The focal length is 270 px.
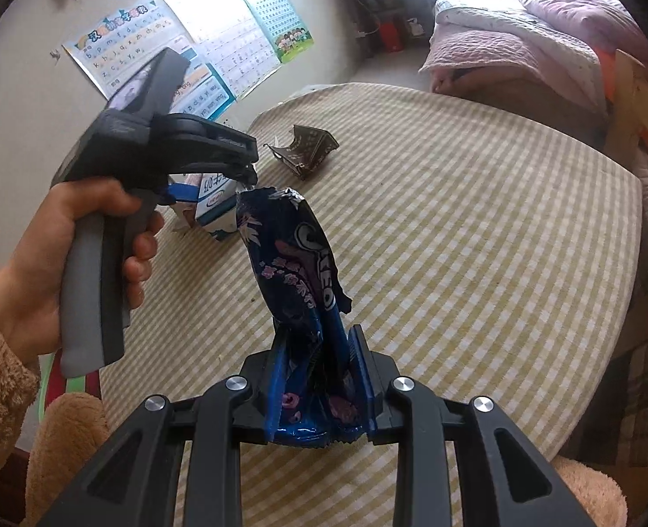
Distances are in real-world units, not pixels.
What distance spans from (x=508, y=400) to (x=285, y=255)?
124 millimetres

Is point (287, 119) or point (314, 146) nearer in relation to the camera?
point (314, 146)

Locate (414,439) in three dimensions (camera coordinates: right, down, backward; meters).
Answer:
(0.022, 0.042, -0.052)

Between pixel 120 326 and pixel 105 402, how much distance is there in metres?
0.21

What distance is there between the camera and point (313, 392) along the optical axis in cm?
9.7

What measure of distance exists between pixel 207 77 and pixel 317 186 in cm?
85.9

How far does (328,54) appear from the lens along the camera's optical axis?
129.9 centimetres

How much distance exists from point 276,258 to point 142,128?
10.2 cm

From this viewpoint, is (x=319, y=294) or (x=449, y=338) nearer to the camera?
(x=319, y=294)

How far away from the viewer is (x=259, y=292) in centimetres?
19.4

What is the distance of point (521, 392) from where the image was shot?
9.3 centimetres

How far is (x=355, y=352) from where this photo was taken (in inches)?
3.64

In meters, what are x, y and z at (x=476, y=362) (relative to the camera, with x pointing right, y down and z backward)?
(0.077, 0.049, -0.112)

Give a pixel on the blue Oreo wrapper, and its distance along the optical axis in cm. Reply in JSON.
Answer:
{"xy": [293, 270], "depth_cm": 9.9}

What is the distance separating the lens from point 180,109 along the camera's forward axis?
2.187ft

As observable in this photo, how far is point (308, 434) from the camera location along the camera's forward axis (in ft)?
0.28

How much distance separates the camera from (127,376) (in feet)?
0.67

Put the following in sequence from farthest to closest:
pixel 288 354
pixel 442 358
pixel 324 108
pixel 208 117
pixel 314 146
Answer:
pixel 208 117 → pixel 324 108 → pixel 314 146 → pixel 442 358 → pixel 288 354
